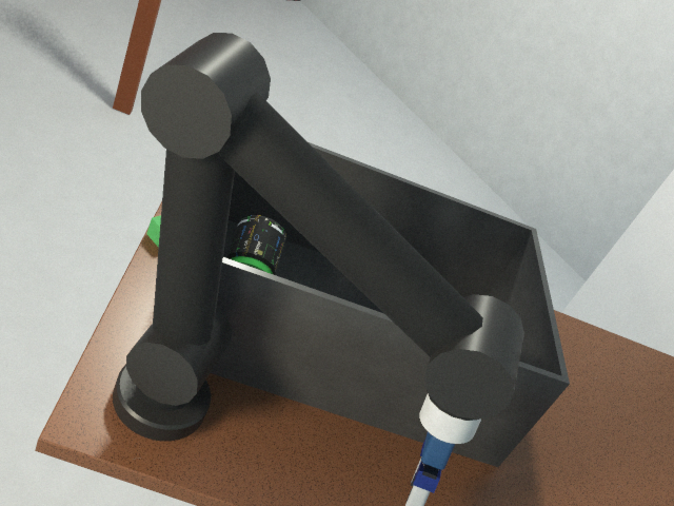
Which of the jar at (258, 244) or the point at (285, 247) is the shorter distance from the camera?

The jar at (258, 244).

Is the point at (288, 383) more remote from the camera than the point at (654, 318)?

Nope.

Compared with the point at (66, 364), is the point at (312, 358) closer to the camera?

Yep.

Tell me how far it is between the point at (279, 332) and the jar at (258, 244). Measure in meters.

0.18m.

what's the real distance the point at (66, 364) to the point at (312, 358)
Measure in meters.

1.31m.

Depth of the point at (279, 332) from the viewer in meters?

1.19m.

